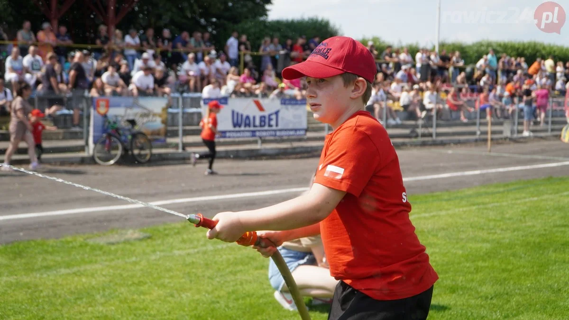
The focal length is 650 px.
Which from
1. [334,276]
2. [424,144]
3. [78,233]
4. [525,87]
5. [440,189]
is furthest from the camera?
[525,87]

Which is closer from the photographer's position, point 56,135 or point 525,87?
point 56,135

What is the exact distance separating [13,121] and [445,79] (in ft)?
69.4

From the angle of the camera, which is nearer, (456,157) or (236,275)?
(236,275)

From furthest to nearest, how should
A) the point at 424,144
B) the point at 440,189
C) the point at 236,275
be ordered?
the point at 424,144 → the point at 440,189 → the point at 236,275

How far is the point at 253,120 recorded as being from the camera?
19.4 meters

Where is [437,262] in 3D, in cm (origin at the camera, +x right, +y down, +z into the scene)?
(156, 104, 662)

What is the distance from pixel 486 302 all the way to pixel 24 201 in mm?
8195

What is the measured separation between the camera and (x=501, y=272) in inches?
245

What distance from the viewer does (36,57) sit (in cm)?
1766

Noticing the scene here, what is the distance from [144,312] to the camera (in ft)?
17.3

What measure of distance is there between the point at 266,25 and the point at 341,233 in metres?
29.4

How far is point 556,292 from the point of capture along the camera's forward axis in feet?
18.4

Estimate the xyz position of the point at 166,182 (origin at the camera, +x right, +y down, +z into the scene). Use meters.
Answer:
(-2.49, 0.47, 13.64)

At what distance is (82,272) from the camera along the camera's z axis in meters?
6.47

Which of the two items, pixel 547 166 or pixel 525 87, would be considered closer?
pixel 547 166

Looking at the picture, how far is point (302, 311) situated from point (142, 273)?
3.53m

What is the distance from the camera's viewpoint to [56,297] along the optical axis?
18.6 feet

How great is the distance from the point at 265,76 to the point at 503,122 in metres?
9.98

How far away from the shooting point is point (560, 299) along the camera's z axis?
541 centimetres

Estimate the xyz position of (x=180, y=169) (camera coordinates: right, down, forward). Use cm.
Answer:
(-253, 24, 1584)

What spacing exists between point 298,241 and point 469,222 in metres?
4.04

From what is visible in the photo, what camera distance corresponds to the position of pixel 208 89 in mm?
19031
